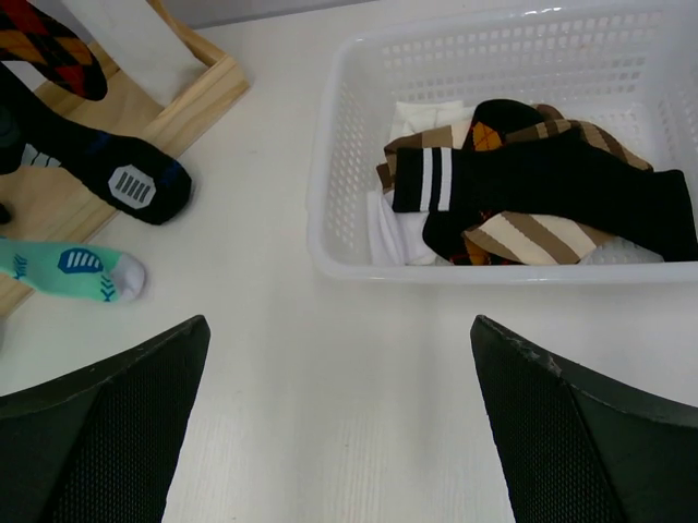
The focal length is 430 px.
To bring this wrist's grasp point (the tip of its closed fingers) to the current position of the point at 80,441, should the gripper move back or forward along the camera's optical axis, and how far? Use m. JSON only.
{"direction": "back", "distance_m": 0.073}

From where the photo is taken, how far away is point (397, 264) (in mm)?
400

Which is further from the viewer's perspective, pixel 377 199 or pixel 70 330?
pixel 70 330

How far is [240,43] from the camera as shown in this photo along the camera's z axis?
0.617 meters

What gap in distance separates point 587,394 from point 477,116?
0.409 meters

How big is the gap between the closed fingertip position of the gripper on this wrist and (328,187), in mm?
236

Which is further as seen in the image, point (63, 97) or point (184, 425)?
point (63, 97)

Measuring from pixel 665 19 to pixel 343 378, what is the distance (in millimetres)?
430

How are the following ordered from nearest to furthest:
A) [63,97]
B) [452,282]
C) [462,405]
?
1. [452,282]
2. [462,405]
3. [63,97]

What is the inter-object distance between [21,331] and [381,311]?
43.5cm

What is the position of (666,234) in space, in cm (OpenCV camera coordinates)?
(26.4, -2.5, 35.1)

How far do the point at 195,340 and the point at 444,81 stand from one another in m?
0.409

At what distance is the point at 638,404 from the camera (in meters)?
0.076

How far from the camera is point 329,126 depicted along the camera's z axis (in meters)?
0.384

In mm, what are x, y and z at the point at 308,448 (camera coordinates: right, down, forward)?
(-37, 165, 383)

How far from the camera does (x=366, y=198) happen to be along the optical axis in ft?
1.400

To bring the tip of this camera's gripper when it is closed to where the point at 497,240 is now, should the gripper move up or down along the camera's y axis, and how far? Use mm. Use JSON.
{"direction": "up", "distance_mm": 42}

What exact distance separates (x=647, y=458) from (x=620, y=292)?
0.366 m

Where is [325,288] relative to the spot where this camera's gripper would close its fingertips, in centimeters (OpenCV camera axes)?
(-2.0, 0.3, 29.0)

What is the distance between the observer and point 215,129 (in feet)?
1.844

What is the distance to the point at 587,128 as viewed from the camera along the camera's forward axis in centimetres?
41.0

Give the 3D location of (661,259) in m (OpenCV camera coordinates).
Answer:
(0.270, -0.005, 0.365)

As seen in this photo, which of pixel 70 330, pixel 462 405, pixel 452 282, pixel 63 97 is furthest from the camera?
pixel 63 97

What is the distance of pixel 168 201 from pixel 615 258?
47.6 cm

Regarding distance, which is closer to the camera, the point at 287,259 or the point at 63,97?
the point at 287,259

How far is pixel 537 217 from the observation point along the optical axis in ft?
1.254

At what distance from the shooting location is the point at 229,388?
0.421 meters
